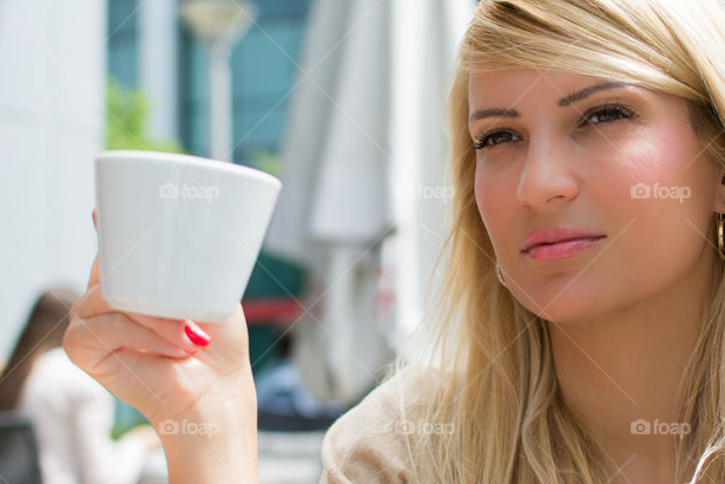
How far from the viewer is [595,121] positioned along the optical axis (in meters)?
1.30

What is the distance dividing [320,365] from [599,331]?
2.93 m

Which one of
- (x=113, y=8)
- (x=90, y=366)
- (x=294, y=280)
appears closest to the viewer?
(x=90, y=366)

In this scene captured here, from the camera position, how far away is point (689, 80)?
1353 mm

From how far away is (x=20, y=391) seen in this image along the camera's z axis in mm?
3780

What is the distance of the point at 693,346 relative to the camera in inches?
58.9

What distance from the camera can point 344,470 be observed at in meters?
1.43

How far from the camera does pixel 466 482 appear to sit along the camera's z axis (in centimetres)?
139

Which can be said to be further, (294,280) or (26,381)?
(294,280)

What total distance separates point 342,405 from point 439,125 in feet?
4.65

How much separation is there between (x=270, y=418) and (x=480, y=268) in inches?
122

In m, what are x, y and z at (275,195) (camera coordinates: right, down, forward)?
(-0.10, -0.05, 1.01)

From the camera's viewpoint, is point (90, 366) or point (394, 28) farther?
point (394, 28)

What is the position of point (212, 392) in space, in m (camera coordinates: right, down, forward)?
(-0.19, 0.19, 1.18)

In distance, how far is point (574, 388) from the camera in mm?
1516

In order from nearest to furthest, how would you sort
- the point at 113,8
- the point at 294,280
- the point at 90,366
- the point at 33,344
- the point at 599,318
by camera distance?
the point at 90,366
the point at 599,318
the point at 33,344
the point at 294,280
the point at 113,8

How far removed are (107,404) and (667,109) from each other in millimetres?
3040

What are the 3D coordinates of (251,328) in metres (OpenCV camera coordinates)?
(-2.74, 2.15, 22.96)

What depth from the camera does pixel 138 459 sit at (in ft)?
12.7

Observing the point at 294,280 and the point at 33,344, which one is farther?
the point at 294,280

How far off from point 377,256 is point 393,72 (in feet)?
2.54

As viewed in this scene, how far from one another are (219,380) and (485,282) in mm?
586

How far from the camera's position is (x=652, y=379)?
1.48 m
